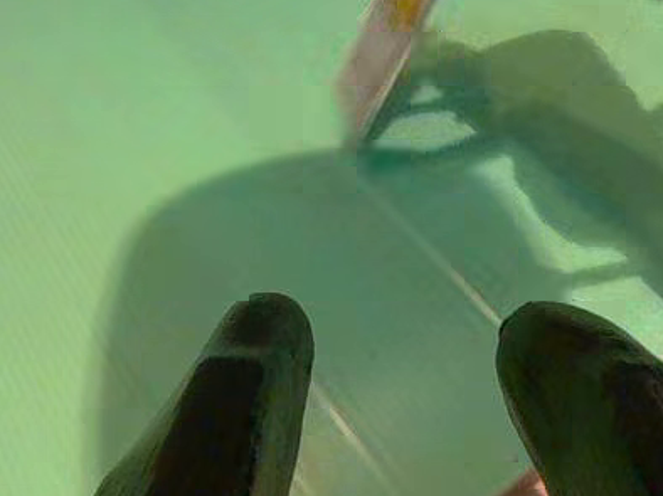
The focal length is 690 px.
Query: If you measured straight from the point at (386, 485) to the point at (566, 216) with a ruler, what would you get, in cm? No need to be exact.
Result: Approximately 11 centimetres.
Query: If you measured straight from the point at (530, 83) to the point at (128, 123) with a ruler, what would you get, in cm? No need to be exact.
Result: Approximately 16 centimetres.
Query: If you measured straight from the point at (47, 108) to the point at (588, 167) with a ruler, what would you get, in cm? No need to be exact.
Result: Approximately 21 centimetres.
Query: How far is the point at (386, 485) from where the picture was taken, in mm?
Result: Approximately 182 millimetres.
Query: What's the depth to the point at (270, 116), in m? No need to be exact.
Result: Approximately 0.26 metres.
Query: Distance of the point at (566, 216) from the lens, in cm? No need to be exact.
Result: Approximately 23 centimetres.
